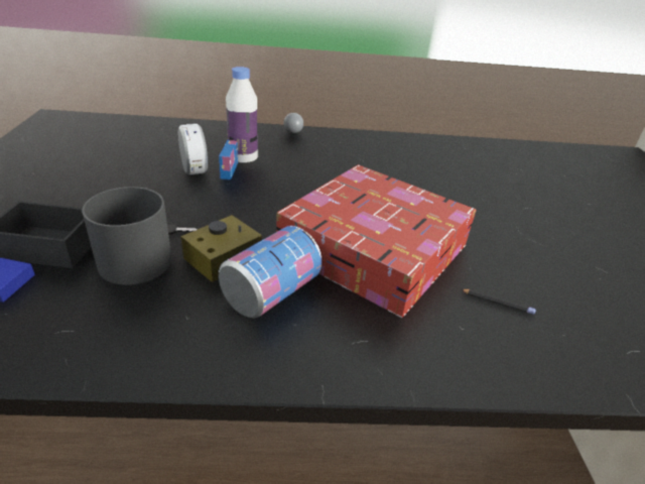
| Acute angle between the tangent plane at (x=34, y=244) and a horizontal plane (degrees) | 90° |
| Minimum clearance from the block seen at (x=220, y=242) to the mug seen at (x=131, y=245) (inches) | 0.6 in |
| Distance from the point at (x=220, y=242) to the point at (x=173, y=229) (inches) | 4.5 in |
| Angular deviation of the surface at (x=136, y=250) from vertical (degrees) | 0° |
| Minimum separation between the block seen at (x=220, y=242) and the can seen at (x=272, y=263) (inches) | 1.0 in |
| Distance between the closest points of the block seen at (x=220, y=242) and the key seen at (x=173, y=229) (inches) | 1.6 in |
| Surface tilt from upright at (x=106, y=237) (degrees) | 0° |
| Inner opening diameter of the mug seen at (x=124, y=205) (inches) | 3.5 in |
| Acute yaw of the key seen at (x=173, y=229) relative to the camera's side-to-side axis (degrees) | 10° |
